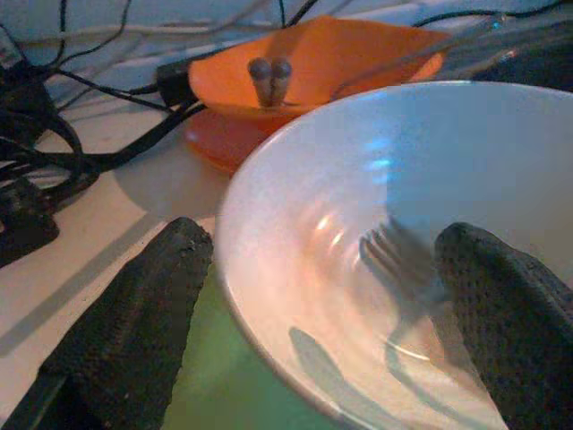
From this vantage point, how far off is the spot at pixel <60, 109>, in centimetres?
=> 42.2 centimetres.
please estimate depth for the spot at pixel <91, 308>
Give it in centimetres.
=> Roughly 6.5 centimetres from the viewpoint.
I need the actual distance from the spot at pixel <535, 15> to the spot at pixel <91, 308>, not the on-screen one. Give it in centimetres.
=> roughly 57.5 centimetres
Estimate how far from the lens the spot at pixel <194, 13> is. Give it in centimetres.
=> 40.5 centimetres, roughly.
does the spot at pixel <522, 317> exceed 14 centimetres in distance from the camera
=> no
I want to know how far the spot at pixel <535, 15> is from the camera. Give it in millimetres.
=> Depth: 446 millimetres.
